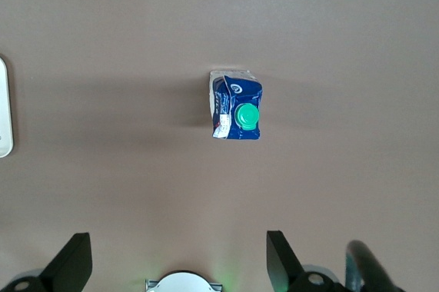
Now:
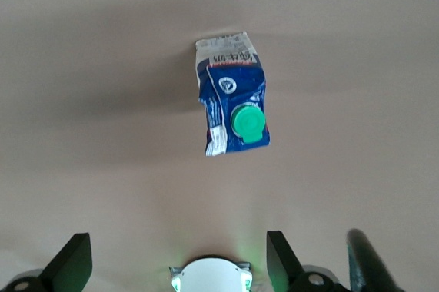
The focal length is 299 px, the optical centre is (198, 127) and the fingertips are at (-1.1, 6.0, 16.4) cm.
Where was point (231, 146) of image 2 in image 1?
[232, 133]
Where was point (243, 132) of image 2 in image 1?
[243, 121]
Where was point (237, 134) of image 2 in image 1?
[238, 123]
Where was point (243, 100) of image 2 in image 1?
[246, 99]
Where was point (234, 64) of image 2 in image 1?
[241, 78]
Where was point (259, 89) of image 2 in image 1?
[257, 94]
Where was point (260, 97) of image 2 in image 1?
[257, 100]
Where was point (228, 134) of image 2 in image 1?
[232, 123]
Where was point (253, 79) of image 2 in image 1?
[254, 88]
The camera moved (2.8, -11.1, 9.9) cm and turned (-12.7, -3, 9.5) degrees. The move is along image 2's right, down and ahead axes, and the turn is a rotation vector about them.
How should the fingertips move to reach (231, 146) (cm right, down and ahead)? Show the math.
Same point in image 1: (232, 133)
Lens distortion: small
Corrected for the turn = (232, 133) rotated by (12.7, 3, -9.5) degrees = (244, 59)
Shift in y = 59 - 146 = -87 px
Pixels from centre = 59 - 127 = -68 px
Depth = (focal length · move down - pixels from centre · move ahead) / shift = (299 · (-11.1) - (-68) · 9.9) / (-87) = (-3318.9 - (-673.2)) / (-87) = -2645.7 / (-87) = 30.4 cm
Right of the camera = (x - centre x) · depth / focal length = (231 - 198) · 30.4 / 299 = 3.4 cm
Down from the camera = (y - centre y) · depth / focal length = (146 - 127) · 30.4 / 299 = 1.9 cm
Offset = (right, down, depth) - fingertips = (3.4, 1.9, 30.4) - (-1.1, 6.0, 16.4) = (4.5, -4.1, 14.0) cm
Between the fingers? no
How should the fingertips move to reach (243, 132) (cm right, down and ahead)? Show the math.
Same point in image 1: (243, 121)
Lens distortion: small
Corrected for the turn = (243, 121) rotated by (12.7, 3, -9.5) degrees = (254, 44)
Shift in y = 44 - 132 = -88 px
Pixels from centre = 44 - 127 = -83 px
Depth = (focal length · move down - pixels from centre · move ahead) / shift = (299 · (-11.1) - (-83) · 9.9) / (-88) = (-3318.9 - (-821.7)) / (-88) = -2497.2 / (-88) = 28.4 cm
Right of the camera = (x - centre x) · depth / focal length = (243 - 198) · 28.4 / 299 = 4.3 cm
Down from the camera = (y - centre y) · depth / focal length = (132 - 127) · 28.4 / 299 = 0.5 cm
Offset = (right, down, depth) - fingertips = (4.3, 0.5, 28.4) - (-1.1, 6.0, 16.4) = (5.4, -5.5, 12.0) cm
Between the fingers? no
